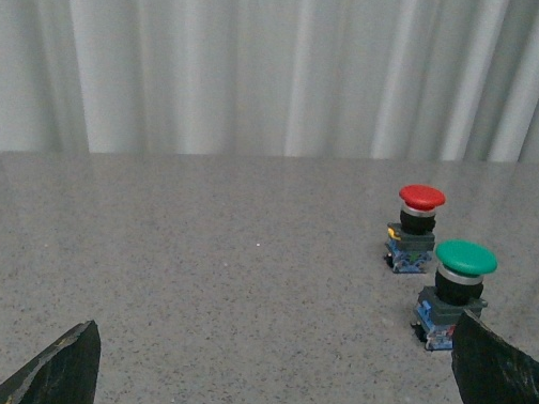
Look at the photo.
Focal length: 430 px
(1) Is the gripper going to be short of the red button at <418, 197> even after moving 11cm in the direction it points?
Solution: Yes.
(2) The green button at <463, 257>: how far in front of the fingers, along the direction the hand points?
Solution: 16.1cm.
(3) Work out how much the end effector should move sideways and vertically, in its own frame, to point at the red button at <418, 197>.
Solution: Right 15.4cm and down 8.4cm.
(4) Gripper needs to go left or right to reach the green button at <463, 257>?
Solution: Right.
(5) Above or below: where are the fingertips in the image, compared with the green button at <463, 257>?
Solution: Below.
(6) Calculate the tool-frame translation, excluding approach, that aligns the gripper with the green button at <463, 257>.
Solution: Right 14.6cm and down 8.4cm.
